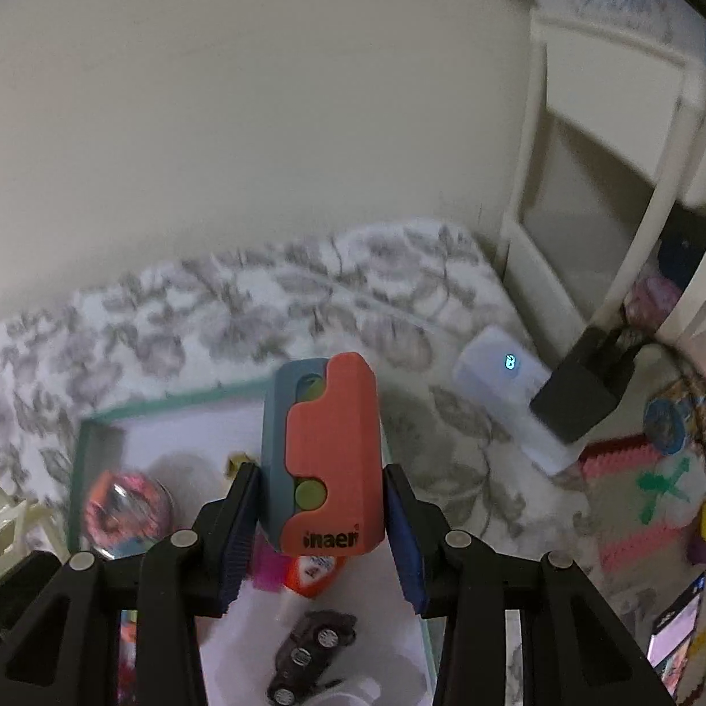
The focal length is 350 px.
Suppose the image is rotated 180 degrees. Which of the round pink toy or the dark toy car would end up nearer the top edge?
The dark toy car
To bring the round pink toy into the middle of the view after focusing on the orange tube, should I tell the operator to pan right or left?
Left
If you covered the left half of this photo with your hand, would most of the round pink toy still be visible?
No
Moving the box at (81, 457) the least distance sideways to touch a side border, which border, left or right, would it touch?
Left
